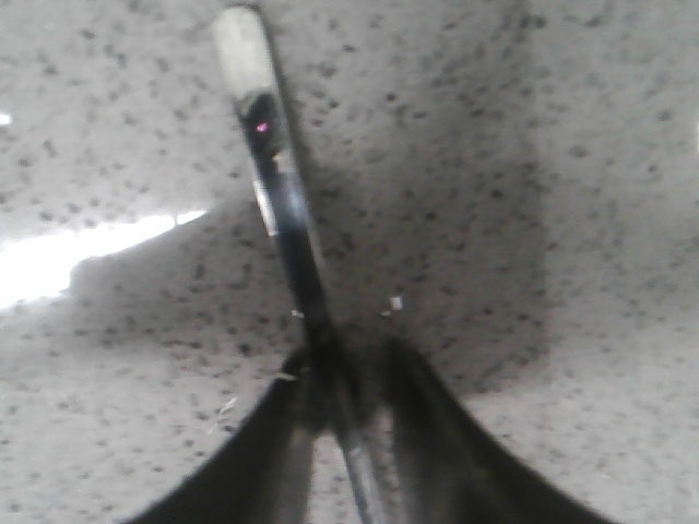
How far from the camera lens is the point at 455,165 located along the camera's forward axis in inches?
4.36

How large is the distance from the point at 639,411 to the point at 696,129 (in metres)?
0.07

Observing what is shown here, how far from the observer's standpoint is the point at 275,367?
106 mm

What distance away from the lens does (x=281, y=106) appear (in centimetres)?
10.3

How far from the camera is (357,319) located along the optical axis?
12.0 centimetres

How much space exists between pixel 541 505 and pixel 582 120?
0.08 meters

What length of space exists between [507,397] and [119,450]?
9.2cm

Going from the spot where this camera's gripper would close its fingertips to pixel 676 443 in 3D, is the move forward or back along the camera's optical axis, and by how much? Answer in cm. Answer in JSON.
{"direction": "forward", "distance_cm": 2.5}

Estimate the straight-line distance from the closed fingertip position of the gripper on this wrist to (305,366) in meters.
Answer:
0.01

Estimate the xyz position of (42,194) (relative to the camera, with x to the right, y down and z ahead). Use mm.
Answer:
(-58, -10, 103)

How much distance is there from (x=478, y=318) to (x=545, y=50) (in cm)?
5.8

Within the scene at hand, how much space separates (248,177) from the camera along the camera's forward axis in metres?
0.11

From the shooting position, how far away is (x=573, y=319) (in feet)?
0.41

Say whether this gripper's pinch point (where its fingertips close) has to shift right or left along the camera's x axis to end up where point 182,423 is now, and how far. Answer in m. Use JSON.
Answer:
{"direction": "left", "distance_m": 0.040}

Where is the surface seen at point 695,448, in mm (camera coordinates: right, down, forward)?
(92, 53, 143)

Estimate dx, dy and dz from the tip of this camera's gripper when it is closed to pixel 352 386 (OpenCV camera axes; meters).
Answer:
(-0.002, 0.000, 0.008)

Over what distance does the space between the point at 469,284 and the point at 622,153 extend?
0.137ft

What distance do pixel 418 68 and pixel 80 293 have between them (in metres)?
0.08

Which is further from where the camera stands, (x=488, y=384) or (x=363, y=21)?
(x=488, y=384)

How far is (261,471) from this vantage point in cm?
8.0

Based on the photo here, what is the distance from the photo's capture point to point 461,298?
0.12 metres

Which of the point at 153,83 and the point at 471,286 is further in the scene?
the point at 471,286

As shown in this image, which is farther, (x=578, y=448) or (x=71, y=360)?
(x=578, y=448)

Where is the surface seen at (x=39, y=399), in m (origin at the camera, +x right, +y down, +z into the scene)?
(-0.066, 0.032, 0.117)

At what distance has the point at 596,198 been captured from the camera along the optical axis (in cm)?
11.7
